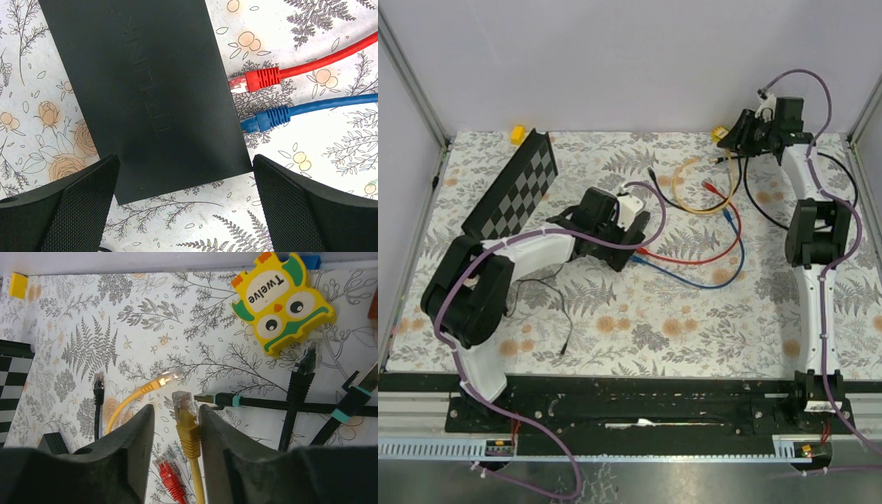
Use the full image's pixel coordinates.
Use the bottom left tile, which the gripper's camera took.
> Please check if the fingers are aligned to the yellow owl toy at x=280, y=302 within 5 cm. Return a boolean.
False
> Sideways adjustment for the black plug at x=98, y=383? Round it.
Left 11 cm
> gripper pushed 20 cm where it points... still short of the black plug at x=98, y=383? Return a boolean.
False
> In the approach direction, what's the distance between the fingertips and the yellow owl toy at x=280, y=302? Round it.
6 cm
